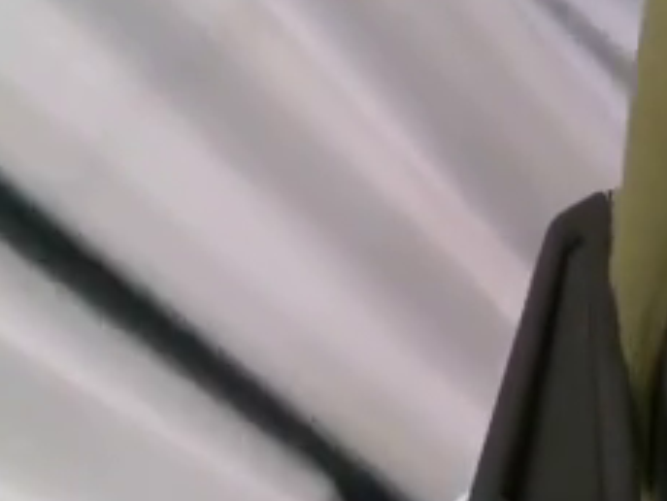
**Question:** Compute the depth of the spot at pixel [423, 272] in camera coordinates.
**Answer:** roughly 120.2cm

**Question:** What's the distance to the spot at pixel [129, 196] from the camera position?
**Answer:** roughly 107.0cm

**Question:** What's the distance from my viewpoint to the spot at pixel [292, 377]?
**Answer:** roughly 122.5cm

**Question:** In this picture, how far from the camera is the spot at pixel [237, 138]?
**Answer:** roughly 106.6cm

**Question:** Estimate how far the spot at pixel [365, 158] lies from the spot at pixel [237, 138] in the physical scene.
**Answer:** roughly 14.6cm

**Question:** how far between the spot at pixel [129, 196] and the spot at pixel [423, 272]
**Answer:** roughly 36.0cm

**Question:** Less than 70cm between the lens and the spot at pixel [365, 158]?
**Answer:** no

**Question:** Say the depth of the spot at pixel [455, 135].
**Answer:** roughly 112.5cm

